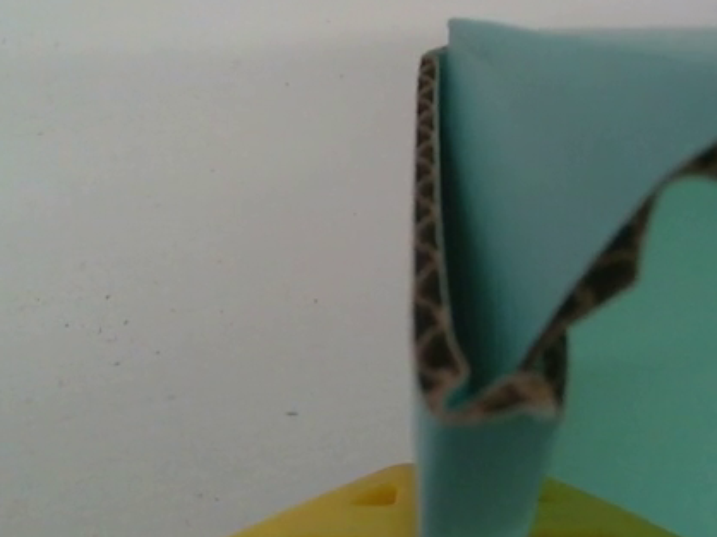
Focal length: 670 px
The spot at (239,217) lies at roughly 21 centimeters from the camera.
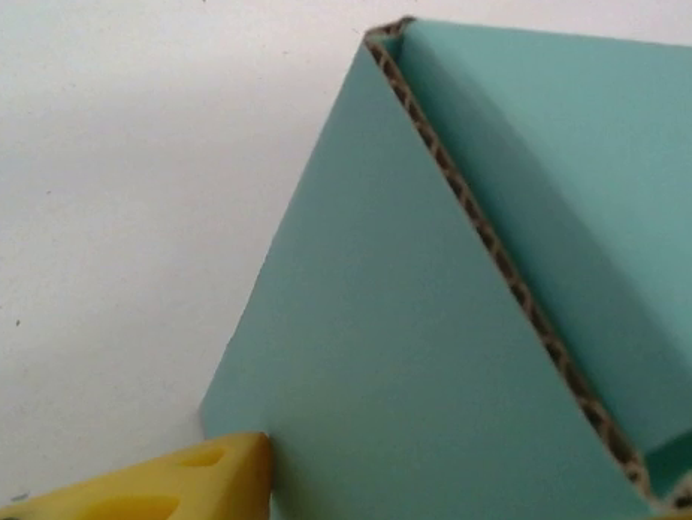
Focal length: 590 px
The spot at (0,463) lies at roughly 11 centimeters from the camera.
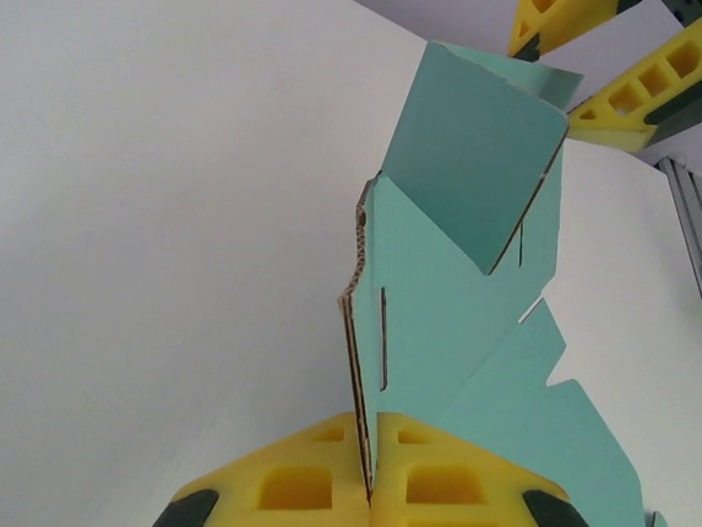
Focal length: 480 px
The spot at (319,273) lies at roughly 31 centimeters from the camera.
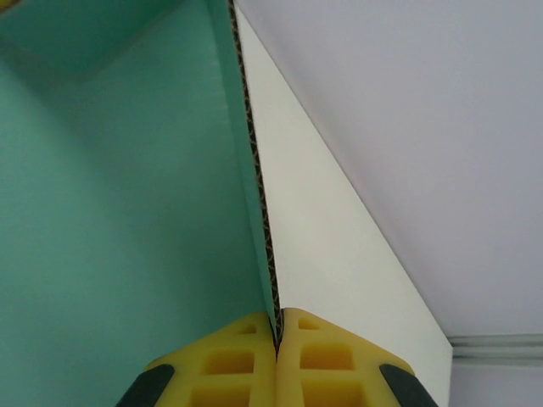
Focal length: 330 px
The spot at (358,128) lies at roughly 46 centimeters from the camera.
